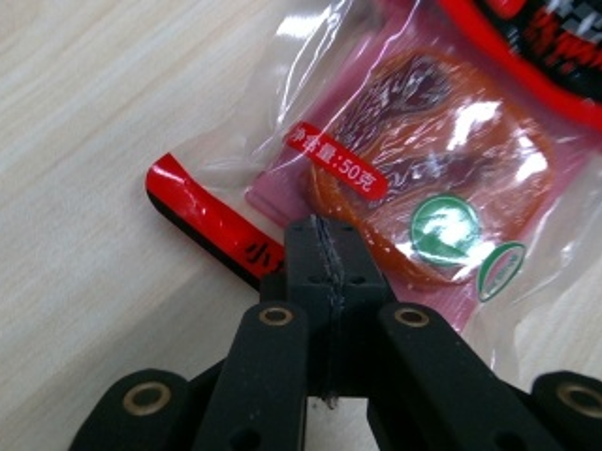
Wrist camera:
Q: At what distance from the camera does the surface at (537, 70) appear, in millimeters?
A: 120
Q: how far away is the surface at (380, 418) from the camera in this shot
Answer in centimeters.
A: 7.1
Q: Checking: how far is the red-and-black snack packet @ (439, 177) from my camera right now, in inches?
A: 4.4
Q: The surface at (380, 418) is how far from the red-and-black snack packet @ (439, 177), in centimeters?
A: 6.7
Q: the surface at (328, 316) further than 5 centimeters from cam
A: Yes.
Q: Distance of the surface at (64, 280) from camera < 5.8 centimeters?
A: No.
